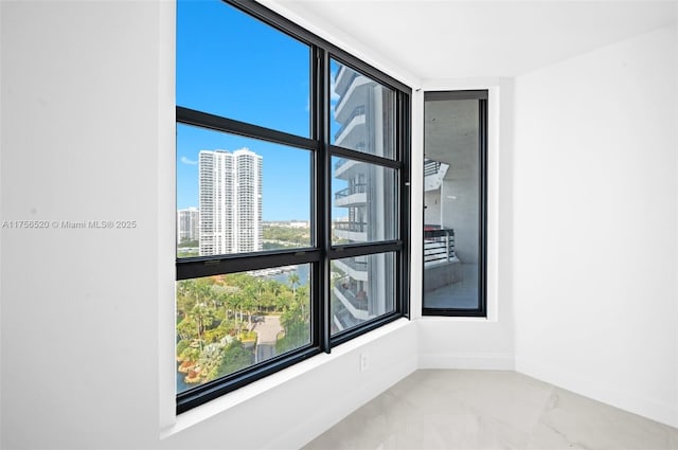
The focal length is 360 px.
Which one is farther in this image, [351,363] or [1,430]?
[351,363]

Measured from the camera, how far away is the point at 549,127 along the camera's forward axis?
2.68 m

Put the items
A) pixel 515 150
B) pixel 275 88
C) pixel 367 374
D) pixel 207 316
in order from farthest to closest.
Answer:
pixel 515 150
pixel 367 374
pixel 275 88
pixel 207 316

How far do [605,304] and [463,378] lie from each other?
3.66ft

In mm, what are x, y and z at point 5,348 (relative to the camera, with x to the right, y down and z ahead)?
(-955, 355, 1026)

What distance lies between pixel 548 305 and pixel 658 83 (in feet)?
5.28

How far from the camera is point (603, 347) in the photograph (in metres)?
2.44

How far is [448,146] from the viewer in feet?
10.1

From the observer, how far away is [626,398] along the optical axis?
2324 millimetres

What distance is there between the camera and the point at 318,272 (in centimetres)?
221

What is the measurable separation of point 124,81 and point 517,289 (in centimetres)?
292

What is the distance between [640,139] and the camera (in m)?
2.25

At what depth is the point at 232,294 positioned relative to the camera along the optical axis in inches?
70.6

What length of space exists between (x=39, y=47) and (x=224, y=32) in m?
0.86

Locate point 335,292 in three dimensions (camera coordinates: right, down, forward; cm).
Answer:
(-2, 45, 240)

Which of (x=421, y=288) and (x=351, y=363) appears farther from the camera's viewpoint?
(x=421, y=288)

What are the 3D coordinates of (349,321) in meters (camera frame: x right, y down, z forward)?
(0.07, 0.68, 2.52)

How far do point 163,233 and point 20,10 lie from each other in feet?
2.54

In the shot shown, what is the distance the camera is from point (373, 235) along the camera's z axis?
2.75m

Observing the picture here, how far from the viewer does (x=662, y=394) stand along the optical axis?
7.16ft

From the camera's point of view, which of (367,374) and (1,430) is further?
(367,374)

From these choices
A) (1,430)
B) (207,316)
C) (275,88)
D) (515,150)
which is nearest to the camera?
(1,430)

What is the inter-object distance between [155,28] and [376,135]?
1757 mm
